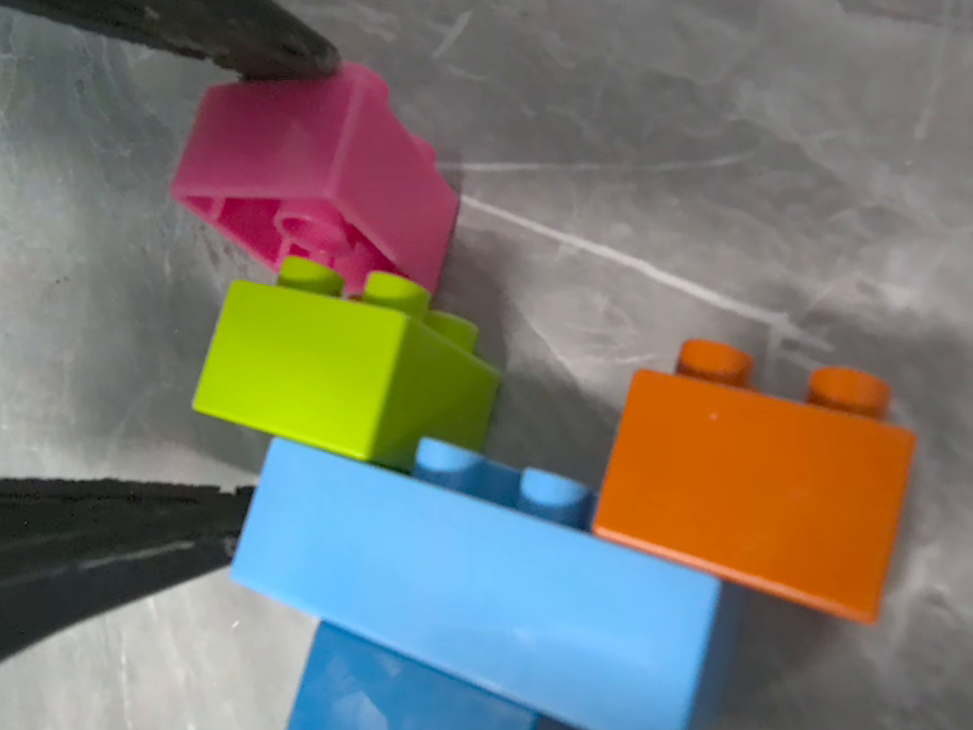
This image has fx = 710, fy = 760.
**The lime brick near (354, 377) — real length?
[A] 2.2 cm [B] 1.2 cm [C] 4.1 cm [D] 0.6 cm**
C

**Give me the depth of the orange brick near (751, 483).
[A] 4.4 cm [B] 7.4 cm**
B

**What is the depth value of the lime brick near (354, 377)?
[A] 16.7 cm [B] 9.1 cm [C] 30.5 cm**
B

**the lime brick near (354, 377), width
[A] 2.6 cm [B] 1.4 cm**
A

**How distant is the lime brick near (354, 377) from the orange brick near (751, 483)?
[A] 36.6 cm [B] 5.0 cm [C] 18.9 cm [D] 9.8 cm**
B

